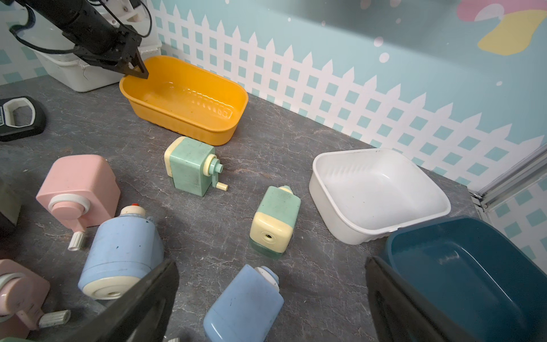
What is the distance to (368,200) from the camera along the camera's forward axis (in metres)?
0.406

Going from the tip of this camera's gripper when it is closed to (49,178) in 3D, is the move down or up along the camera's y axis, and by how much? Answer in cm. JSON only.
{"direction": "up", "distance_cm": 3.6}

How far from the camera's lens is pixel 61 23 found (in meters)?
0.280

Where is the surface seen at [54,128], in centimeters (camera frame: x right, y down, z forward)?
(-43.8, -7.0, 38.8)

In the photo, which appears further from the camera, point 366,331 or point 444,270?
point 444,270

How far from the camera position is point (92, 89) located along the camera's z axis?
1.634 feet

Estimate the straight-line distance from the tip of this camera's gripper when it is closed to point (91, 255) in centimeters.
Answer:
19.0

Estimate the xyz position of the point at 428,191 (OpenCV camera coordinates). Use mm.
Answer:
(325, 50, 388)

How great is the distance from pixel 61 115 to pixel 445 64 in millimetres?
863

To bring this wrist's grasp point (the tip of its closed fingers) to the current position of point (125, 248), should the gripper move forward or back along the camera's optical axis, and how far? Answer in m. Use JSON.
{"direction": "forward", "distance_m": 0.090}

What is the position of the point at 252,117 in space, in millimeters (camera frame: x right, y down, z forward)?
(-48, -129, 548)

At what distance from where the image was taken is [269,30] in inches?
21.85

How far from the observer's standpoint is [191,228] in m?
0.302

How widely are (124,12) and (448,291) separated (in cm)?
74.1

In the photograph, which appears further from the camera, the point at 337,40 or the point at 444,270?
the point at 337,40

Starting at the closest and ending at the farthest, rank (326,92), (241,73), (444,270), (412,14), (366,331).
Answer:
(366,331) → (444,270) → (412,14) → (326,92) → (241,73)

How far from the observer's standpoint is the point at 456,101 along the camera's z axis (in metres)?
0.459

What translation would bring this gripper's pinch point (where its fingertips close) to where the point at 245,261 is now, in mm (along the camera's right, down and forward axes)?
(-36, 81, 188)

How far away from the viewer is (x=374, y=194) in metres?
0.423

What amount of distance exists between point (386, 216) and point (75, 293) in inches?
19.40

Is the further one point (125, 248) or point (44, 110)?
point (44, 110)

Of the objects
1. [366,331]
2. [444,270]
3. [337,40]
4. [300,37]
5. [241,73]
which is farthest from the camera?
[241,73]

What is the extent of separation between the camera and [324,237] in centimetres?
33.2

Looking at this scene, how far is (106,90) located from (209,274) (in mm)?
540

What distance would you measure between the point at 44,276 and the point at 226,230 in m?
0.219

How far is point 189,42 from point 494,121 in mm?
911

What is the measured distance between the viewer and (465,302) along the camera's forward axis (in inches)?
11.81
